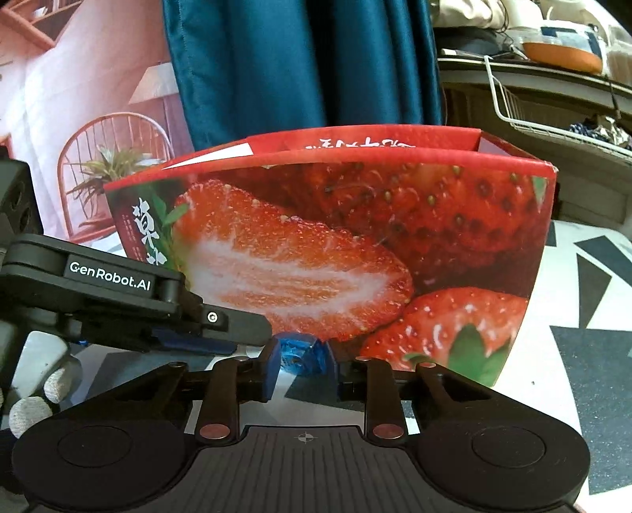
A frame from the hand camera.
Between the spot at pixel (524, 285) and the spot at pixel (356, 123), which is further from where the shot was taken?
the spot at pixel (356, 123)
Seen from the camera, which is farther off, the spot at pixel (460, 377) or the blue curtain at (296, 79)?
the blue curtain at (296, 79)
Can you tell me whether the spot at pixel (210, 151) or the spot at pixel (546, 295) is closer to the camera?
the spot at pixel (546, 295)
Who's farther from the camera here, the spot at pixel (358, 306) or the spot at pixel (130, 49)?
the spot at pixel (130, 49)
